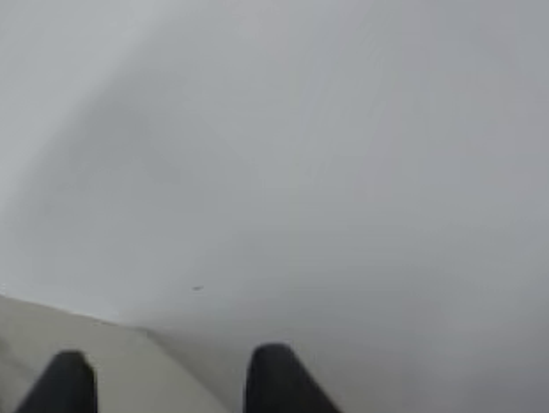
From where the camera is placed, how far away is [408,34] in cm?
36.9

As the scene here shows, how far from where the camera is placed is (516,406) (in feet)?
0.97

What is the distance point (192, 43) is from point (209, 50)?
0.01 meters

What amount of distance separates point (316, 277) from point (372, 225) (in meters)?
0.03

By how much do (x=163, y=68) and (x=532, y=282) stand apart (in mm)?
202

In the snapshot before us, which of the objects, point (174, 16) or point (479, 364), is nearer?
point (479, 364)

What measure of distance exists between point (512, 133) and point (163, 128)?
0.517ft

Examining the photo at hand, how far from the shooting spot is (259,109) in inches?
15.30

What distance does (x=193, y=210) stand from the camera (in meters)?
0.39

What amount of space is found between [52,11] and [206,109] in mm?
127

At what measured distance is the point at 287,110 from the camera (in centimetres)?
38.2

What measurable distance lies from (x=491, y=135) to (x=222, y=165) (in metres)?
0.11

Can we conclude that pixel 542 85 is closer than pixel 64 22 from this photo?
Yes

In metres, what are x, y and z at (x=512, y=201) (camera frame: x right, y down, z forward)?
(0.085, -0.002, 0.324)

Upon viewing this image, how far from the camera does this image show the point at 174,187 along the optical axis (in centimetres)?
39.3

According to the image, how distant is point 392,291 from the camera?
1.090 ft

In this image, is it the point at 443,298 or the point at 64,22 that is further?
the point at 64,22

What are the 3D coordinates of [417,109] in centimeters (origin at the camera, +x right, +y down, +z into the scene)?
(5.6, -3.8, 35.6)

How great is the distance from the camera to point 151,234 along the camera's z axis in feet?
1.28

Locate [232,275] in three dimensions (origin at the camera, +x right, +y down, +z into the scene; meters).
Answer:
(-0.017, 0.029, 0.365)

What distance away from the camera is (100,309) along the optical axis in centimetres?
38.7
